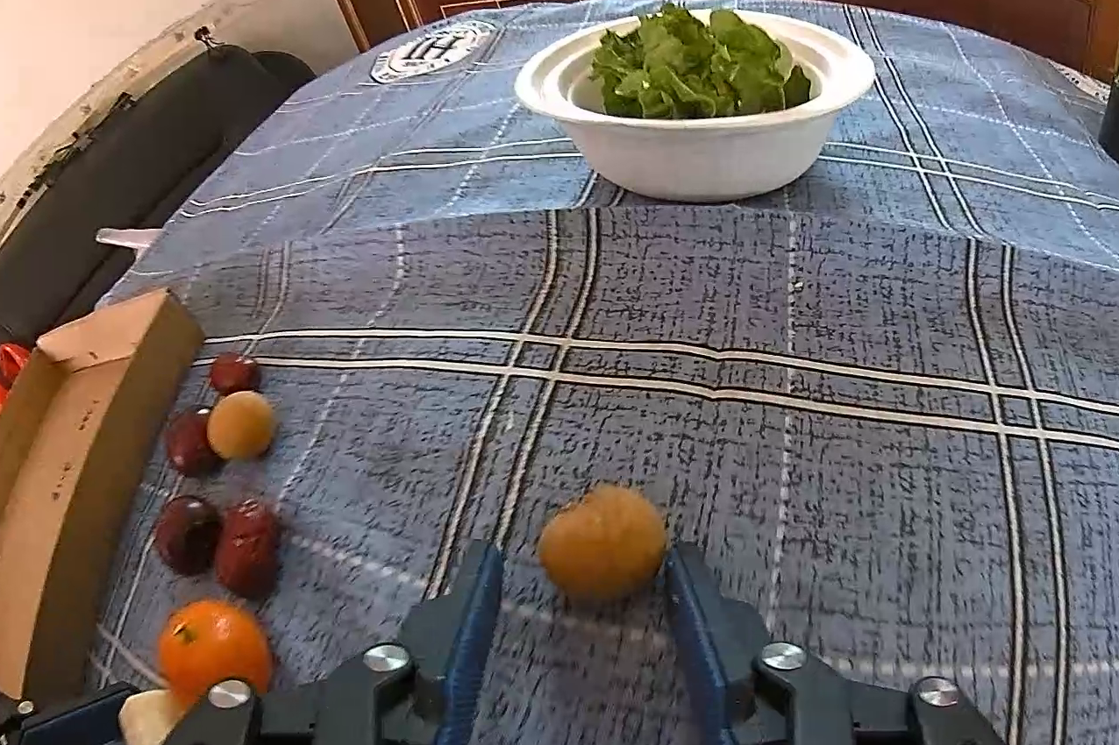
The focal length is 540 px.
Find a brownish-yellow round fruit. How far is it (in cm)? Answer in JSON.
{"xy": [606, 545], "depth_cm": 11.4}
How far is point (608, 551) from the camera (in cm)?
11.4
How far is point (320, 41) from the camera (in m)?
1.07
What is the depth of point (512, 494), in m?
0.15
